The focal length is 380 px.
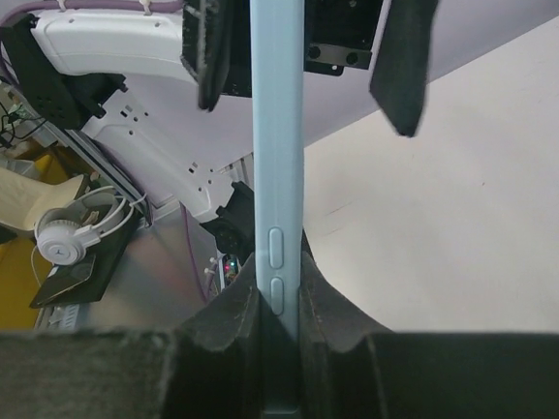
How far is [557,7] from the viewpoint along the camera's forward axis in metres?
0.78

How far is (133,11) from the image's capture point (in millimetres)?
335

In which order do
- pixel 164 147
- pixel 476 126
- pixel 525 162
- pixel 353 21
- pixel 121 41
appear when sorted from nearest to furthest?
pixel 353 21 → pixel 121 41 → pixel 164 147 → pixel 525 162 → pixel 476 126

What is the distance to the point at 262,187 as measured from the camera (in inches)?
3.82

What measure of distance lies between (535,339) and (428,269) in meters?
0.49

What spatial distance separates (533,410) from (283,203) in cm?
7.3

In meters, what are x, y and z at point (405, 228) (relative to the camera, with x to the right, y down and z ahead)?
(0.184, 0.028, 0.549)

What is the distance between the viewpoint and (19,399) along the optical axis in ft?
0.10

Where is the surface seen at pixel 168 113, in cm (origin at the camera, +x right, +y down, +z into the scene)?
(-22.6, -19.5, 77.3)

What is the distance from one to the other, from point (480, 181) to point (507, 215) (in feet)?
0.24

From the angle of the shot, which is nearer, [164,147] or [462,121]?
[164,147]

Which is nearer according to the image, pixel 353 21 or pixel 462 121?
pixel 353 21

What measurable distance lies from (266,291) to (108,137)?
412 millimetres

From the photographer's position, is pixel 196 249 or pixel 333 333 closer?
pixel 333 333

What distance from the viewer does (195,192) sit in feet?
1.64

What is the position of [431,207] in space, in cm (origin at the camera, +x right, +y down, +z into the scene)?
(22.5, -0.3, 55.3)

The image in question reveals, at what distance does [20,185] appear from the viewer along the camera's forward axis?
6.806ft

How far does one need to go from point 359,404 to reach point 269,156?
65mm

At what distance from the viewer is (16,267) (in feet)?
6.27

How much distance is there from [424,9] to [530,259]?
1.354ft

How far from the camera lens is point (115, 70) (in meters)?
0.36

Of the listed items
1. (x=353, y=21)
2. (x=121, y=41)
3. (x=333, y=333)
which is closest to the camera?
(x=333, y=333)

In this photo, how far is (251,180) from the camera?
0.80 meters
